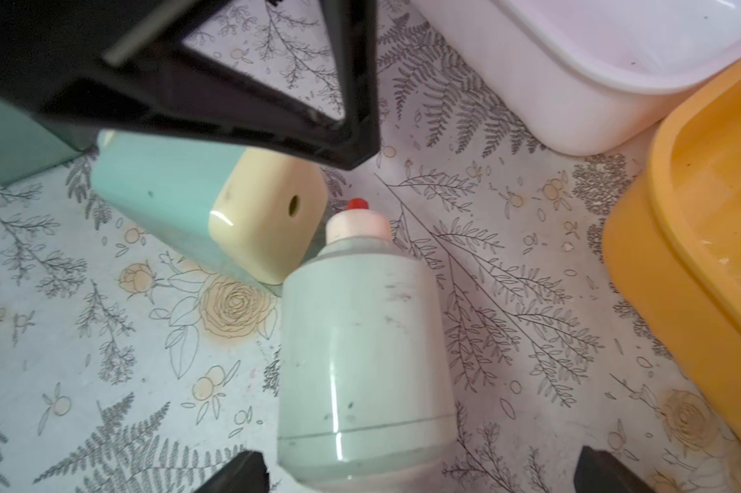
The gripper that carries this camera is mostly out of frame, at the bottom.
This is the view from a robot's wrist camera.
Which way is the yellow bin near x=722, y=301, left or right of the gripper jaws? Right
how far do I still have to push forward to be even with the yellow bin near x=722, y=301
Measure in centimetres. 4.5 centimetres
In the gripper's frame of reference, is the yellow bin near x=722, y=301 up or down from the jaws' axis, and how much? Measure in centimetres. 2.8 centimetres up
